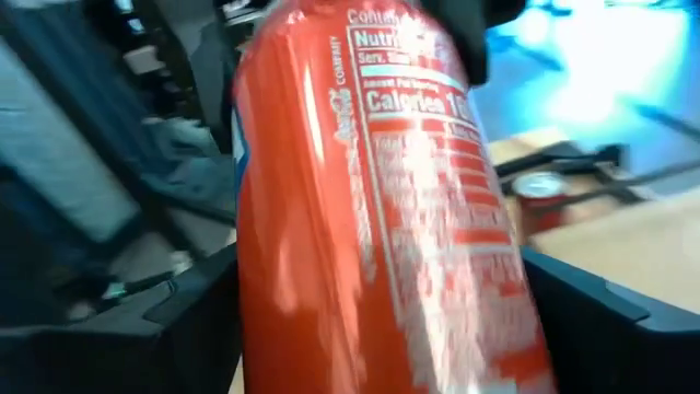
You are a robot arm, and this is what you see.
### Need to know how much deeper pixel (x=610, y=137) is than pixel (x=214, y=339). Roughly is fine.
187cm

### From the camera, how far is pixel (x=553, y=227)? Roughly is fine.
45cm

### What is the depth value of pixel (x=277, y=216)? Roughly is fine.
7cm

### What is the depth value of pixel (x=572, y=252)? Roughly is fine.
33cm

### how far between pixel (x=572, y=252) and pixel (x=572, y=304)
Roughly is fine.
31cm

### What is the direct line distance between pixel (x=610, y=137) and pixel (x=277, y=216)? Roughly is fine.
239cm

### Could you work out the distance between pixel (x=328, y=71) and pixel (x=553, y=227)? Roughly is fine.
46cm

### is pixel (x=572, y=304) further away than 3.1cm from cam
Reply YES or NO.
YES

